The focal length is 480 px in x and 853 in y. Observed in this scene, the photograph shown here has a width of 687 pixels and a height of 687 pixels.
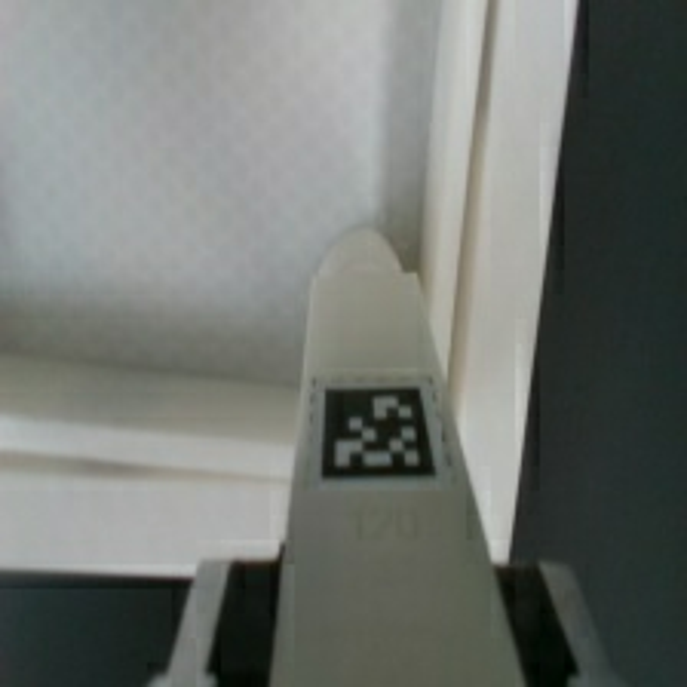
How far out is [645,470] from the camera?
19.1 cm

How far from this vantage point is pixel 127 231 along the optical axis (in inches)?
6.37

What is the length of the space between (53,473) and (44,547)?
0.015 meters

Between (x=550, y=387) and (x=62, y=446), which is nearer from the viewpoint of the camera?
(x=62, y=446)

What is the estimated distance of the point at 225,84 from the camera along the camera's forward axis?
15.4cm

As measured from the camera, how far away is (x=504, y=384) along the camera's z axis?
152 mm

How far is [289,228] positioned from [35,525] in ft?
0.319

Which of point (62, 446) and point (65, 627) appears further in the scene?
point (65, 627)

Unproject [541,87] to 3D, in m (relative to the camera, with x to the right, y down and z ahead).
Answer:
(0.053, -0.039, 0.134)

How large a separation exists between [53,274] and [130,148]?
1.46 inches

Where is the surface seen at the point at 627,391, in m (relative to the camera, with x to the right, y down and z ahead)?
(0.105, 0.011, 0.183)

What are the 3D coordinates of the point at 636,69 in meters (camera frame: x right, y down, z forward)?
(0.094, -0.050, 0.159)

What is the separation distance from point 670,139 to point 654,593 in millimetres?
107

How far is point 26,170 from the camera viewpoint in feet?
0.514

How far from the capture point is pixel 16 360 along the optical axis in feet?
0.554

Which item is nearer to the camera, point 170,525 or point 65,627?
point 170,525

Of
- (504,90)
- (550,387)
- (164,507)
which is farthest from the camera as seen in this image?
(550,387)

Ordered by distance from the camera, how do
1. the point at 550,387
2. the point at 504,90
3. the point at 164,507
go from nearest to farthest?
the point at 504,90
the point at 164,507
the point at 550,387

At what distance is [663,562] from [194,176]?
7.97 inches

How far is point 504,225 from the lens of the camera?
14.1 centimetres

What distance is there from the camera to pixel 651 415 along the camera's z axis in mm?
186

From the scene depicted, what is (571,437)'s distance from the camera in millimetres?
186

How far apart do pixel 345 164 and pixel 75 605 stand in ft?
0.474
